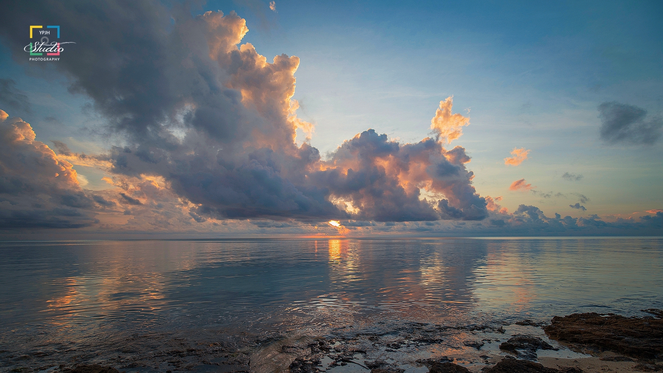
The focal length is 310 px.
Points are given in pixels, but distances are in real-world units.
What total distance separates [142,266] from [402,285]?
1759 inches

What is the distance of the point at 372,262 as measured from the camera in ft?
196

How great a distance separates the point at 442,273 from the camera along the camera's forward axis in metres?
42.4

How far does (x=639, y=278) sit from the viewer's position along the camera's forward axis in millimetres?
36188

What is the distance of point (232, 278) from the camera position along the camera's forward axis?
38.5 meters

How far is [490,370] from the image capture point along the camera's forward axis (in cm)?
1176

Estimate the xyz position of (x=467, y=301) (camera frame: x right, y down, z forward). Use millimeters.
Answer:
(10809, 9138, 24672)

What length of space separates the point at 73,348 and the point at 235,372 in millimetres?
8838

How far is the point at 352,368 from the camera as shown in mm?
12367

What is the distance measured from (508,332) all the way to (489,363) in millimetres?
5316

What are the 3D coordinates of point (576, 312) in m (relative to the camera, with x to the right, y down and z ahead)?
(16.63, 8.56, 21.08)

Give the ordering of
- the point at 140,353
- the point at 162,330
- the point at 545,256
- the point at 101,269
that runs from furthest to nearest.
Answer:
the point at 545,256 > the point at 101,269 > the point at 162,330 > the point at 140,353

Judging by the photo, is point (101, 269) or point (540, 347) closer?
point (540, 347)

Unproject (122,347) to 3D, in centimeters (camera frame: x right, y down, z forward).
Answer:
(-998, 769, 1487)

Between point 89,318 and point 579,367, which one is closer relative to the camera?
point 579,367

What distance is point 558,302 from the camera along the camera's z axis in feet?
78.7

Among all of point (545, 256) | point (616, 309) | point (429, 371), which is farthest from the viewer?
point (545, 256)

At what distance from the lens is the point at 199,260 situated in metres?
65.4

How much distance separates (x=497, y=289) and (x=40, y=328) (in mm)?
34841

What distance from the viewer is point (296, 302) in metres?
25.1

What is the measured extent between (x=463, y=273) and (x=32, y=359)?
41964 mm

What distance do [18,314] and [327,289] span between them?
23260mm

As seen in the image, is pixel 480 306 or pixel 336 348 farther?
pixel 480 306
